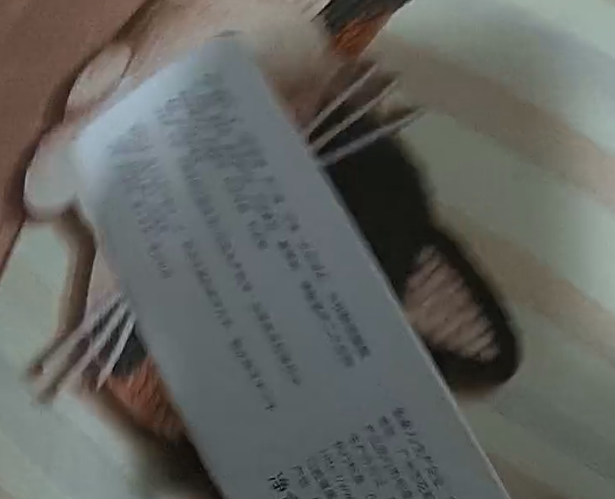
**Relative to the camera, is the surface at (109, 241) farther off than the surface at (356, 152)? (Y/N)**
N

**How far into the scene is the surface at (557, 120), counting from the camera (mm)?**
about 119 mm

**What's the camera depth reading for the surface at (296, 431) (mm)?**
about 89 mm

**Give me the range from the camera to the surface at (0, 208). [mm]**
about 157 mm

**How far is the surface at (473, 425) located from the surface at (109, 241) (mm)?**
about 91 mm

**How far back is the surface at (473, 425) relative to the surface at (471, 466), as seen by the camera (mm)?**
about 28 mm

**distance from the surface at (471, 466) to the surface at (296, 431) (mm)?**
about 32 mm

